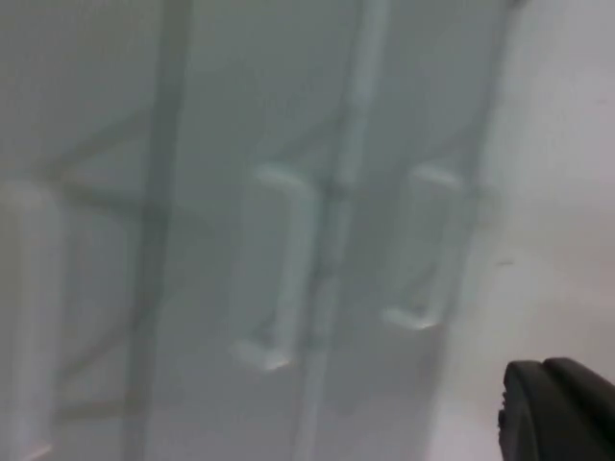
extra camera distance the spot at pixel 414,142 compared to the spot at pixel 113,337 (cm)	7
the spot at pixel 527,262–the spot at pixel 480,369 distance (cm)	6
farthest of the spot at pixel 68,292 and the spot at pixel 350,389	spot at pixel 350,389
